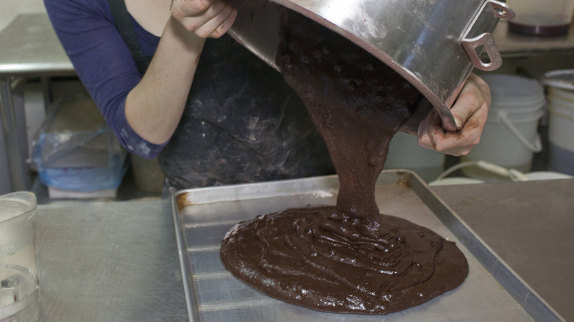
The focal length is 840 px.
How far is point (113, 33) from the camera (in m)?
1.785
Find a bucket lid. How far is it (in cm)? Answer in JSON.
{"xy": [514, 90], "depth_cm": 273.0}
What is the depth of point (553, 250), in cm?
175.9
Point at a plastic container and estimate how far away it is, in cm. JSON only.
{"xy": [509, 126], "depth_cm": 266.1}
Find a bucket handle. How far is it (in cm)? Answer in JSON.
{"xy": [519, 135], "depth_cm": 266.1}
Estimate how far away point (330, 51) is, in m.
1.632
